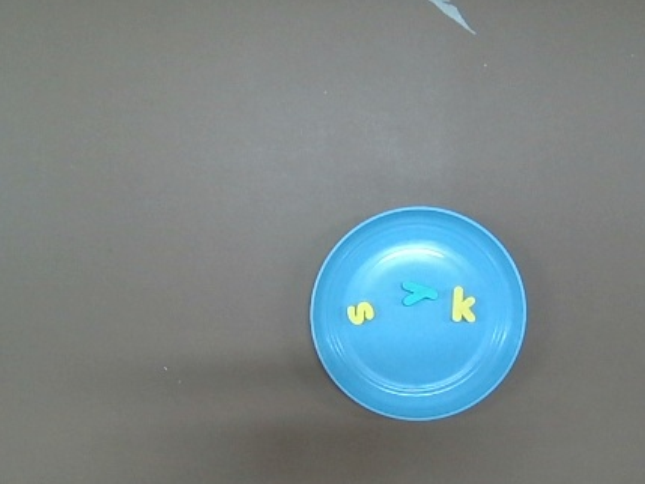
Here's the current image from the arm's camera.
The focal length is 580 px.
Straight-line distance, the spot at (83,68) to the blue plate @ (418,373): 0.424 meters.
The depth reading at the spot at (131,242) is 0.559 meters.
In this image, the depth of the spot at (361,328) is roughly 0.545 meters.
